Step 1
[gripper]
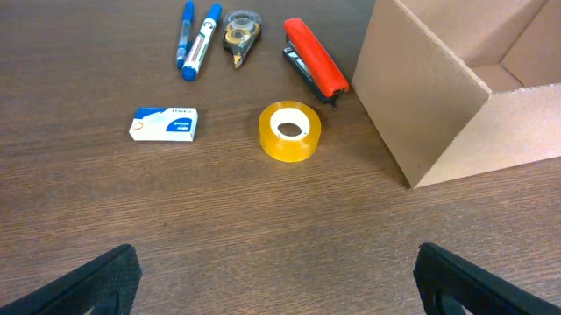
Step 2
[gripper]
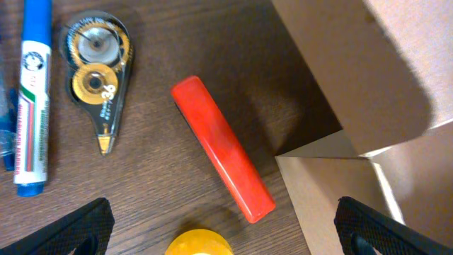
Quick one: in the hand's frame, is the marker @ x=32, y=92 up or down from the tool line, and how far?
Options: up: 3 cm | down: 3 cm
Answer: up: 3 cm
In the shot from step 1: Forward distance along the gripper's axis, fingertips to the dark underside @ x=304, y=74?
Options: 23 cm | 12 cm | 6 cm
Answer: 23 cm
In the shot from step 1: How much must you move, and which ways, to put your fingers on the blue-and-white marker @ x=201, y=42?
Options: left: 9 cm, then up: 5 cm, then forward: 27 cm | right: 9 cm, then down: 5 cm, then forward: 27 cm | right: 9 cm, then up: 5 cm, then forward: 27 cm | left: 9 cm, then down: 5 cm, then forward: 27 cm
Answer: left: 9 cm, then up: 5 cm, then forward: 27 cm
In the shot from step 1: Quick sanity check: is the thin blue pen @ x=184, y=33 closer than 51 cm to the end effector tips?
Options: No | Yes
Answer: Yes
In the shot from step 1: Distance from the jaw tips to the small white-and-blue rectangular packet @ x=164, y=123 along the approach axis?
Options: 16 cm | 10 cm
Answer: 16 cm
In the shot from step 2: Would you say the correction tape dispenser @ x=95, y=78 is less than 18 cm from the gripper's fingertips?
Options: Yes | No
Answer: Yes
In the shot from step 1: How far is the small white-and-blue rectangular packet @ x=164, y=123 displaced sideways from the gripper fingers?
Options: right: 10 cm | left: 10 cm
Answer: left: 10 cm
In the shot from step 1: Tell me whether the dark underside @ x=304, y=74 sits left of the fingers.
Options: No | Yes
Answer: No
